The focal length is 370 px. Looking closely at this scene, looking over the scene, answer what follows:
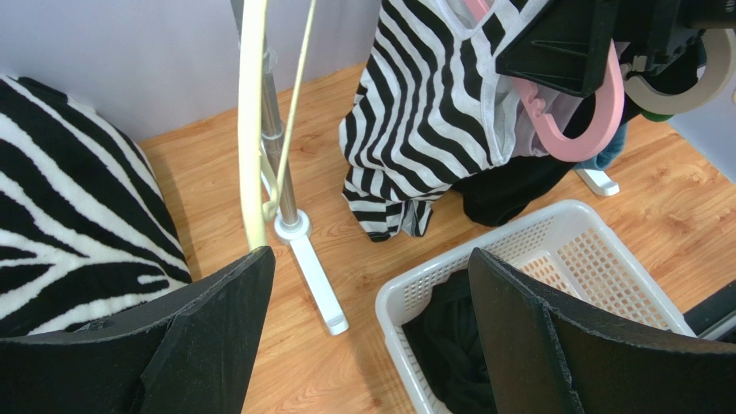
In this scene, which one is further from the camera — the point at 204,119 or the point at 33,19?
the point at 204,119

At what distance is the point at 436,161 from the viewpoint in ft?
1.11

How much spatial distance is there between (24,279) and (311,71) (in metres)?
0.58

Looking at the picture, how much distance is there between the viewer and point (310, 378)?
522mm

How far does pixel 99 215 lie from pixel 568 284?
0.66 metres

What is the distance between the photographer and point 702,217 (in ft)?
2.14

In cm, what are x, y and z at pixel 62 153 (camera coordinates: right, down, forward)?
(-36.3, -6.6, 43.1)

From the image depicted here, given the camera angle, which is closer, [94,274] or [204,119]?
[94,274]

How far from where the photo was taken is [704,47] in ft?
0.81

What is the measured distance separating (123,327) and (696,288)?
2.565ft

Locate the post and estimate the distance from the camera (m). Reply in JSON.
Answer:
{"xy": [273, 158], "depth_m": 0.426}

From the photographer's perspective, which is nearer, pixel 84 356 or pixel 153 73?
pixel 84 356

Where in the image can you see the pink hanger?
(596, 120)

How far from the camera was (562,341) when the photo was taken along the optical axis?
0.08 metres

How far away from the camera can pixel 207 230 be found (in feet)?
2.03

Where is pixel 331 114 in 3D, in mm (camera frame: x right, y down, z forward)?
(-83, -189, 735)

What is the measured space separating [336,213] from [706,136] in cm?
72.2

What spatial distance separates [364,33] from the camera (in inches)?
29.33

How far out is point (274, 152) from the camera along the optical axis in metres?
0.41
